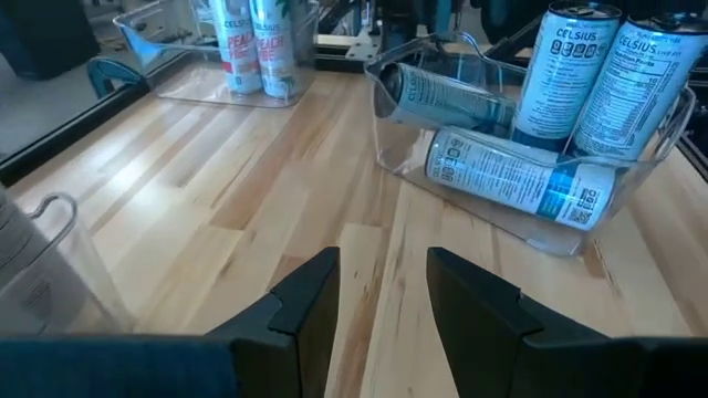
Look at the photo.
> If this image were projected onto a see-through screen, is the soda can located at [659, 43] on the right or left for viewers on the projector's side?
right
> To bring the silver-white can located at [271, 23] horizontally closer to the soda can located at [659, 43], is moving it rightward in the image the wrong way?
no
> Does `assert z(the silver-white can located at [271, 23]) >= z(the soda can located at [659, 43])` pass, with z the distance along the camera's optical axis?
yes
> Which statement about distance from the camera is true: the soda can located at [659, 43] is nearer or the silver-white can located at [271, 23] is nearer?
the soda can is nearer
